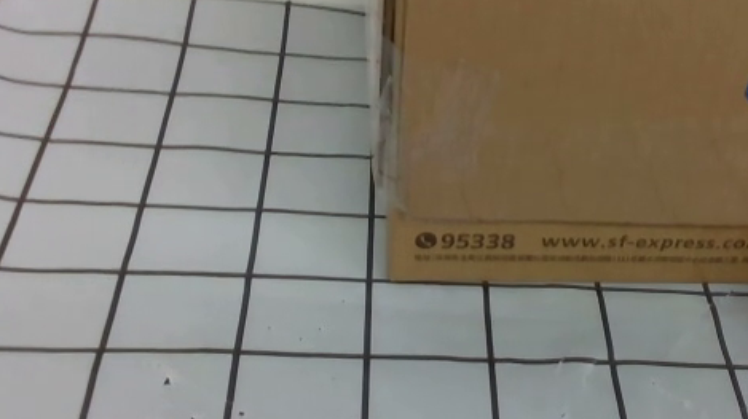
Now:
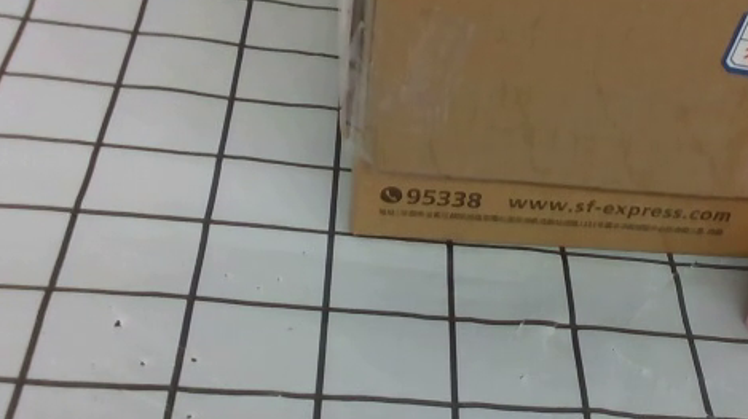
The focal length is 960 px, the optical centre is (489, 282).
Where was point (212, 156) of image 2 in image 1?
[252, 211]
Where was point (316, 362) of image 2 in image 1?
[360, 410]
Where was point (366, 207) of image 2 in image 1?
[401, 254]
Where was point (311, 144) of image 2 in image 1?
[346, 193]
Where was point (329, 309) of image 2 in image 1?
[370, 357]
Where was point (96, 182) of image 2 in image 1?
[141, 243]
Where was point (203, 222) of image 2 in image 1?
[245, 276]
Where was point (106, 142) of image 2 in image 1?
[149, 203]
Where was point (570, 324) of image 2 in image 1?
[608, 359]
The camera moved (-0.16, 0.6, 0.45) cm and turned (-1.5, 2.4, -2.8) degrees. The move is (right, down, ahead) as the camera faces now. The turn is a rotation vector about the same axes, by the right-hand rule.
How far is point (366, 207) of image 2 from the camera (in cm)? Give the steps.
In image 1: (401, 254)
Lens distortion: small
Without the rotation = (401, 254) rotated by (1.5, -2.4, 2.8) degrees = (362, 223)
Disparity in y = 223 - 207 = 16 px
Pixels from centre = 223 - 282 = -59 px
Depth = (focal length * move down - pixels from centre * move ahead) / disparity = (960 * 0.6 - (-59) * 0.45) / 16 = (576 - (-26.55)) / 16 = 602.55 / 16 = 37.7 cm
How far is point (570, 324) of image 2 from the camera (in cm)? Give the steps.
In image 1: (608, 359)
Lens distortion: small
Without the rotation = (608, 359) rotated by (1.5, -2.4, 2.8) degrees = (564, 338)
Disparity in y = 338 - 324 = 14 px
Pixels from centre = 338 - 282 = 56 px
Depth = (focal length * move down - pixels from centre * move ahead) / disparity = (960 * 0.6 - 56 * 0.45) / 14 = (576 - 25.2) / 14 = 550.8 / 14 = 39.3 cm
